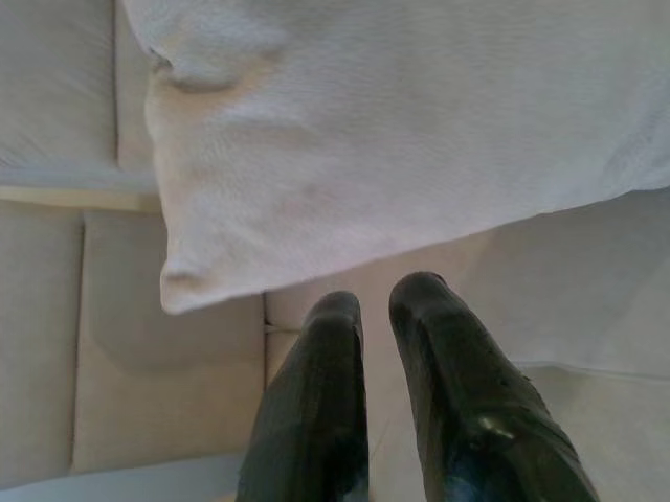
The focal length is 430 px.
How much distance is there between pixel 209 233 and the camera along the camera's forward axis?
0.16 metres

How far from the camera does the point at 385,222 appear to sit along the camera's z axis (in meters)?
0.17

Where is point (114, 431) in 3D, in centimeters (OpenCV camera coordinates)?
(-45.9, 36.5, 87.7)

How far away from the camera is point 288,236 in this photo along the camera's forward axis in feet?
0.54

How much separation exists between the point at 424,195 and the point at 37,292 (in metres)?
0.95

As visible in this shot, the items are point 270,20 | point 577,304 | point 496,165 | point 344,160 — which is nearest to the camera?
point 270,20

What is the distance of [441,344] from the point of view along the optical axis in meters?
0.07

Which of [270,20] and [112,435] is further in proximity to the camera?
[112,435]

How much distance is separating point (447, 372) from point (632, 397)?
1.510 ft

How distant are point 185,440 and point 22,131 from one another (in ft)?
2.15

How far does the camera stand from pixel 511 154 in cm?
17.8

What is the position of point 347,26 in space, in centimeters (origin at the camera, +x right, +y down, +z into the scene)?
(0.3, -6.9, 13.0)

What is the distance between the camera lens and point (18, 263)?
857 mm

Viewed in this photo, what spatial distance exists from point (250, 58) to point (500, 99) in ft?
0.31

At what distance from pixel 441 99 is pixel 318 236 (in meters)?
0.07

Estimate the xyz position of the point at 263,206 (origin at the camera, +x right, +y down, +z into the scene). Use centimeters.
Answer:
(-2.7, -1.7, 15.4)

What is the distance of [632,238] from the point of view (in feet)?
1.37

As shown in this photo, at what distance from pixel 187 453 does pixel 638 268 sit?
88.3cm

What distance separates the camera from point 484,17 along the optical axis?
0.474 feet

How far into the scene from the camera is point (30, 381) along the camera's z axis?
0.85m

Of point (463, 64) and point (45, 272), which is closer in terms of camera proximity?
point (463, 64)

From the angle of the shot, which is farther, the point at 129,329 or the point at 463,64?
the point at 129,329

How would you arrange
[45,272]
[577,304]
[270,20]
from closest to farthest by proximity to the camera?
1. [270,20]
2. [577,304]
3. [45,272]
